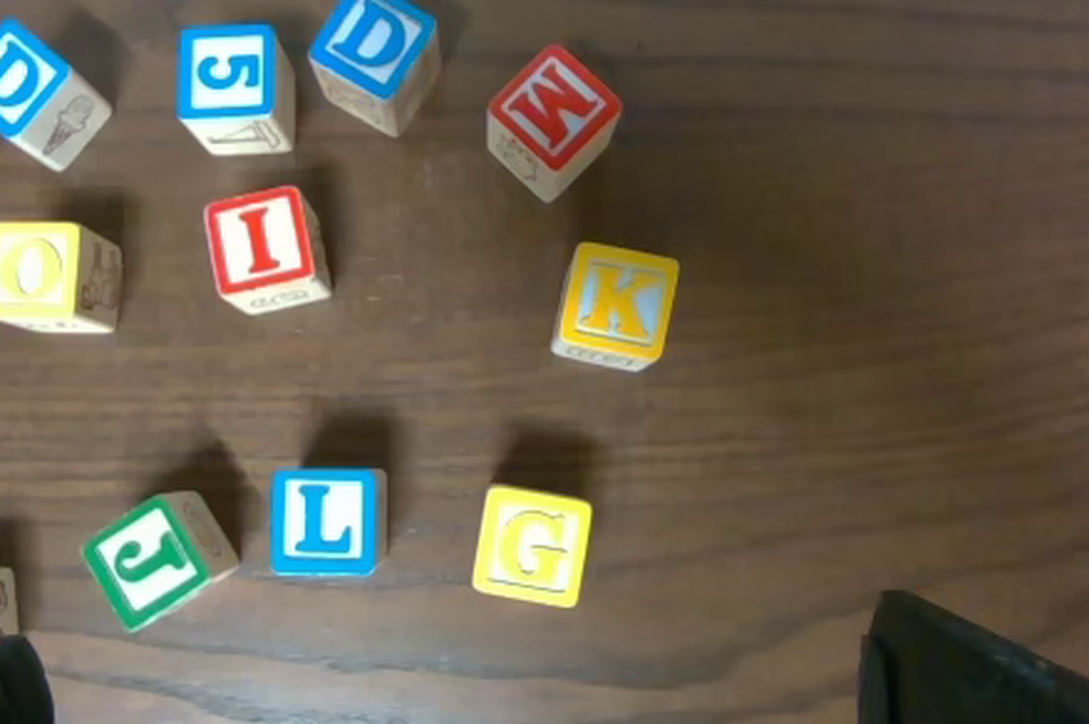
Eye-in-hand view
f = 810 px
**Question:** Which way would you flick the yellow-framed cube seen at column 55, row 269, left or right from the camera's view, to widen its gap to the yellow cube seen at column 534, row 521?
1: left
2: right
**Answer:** 1

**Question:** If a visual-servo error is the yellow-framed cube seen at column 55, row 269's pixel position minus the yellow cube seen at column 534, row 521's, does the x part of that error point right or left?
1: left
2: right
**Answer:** 1

